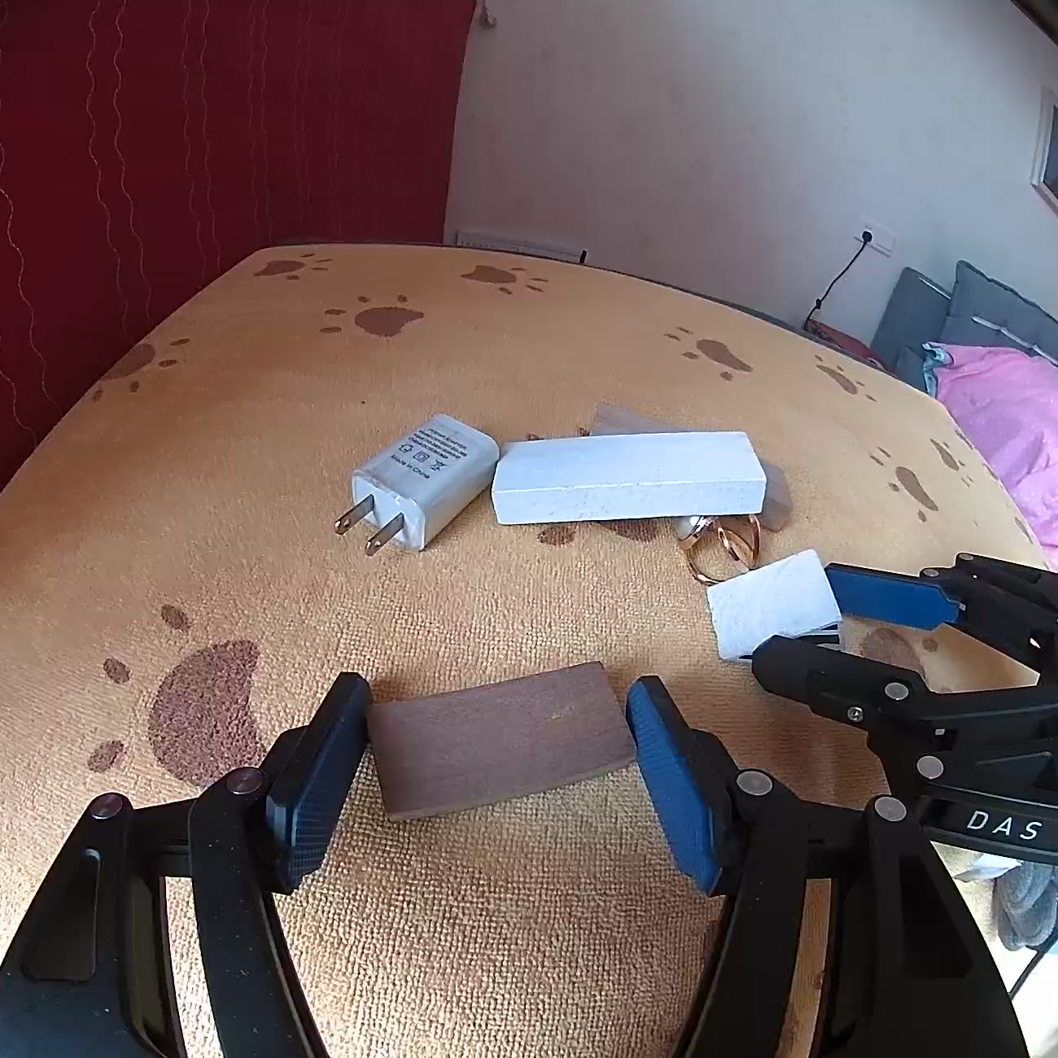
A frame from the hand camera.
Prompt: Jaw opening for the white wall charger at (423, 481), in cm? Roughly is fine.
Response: 3 cm.

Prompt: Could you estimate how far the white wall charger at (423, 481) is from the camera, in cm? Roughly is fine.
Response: 15 cm.

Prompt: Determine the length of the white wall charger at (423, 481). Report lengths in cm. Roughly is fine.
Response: 5 cm.

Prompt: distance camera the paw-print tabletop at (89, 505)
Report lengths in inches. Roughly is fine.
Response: 6 in.

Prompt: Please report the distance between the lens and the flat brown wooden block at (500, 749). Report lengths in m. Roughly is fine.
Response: 0.11 m.

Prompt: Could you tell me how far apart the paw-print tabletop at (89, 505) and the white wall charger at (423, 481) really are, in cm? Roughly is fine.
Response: 14 cm.

